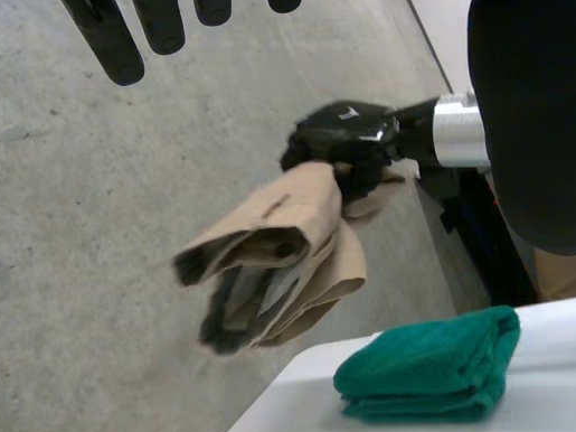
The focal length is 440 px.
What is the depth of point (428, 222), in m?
1.693
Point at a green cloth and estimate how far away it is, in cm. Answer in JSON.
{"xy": [431, 366], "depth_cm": 52.0}
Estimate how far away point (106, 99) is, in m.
0.778
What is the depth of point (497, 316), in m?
0.589
